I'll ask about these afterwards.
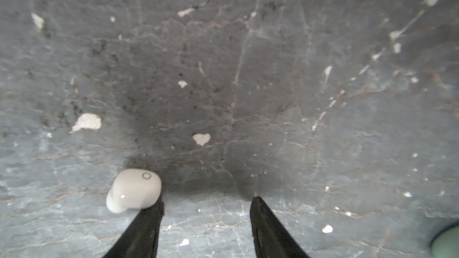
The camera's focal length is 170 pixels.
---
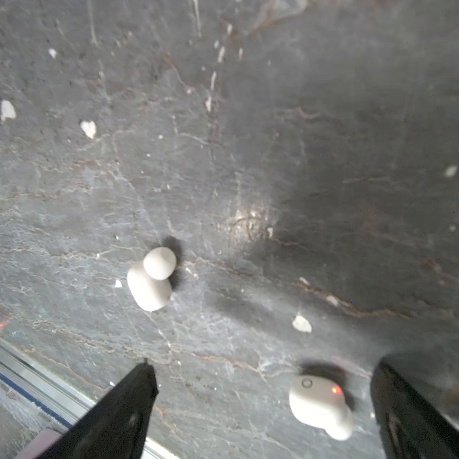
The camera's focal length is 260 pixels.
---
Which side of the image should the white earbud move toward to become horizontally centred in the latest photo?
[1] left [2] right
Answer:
[1]
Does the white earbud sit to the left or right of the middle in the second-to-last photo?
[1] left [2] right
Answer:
[1]
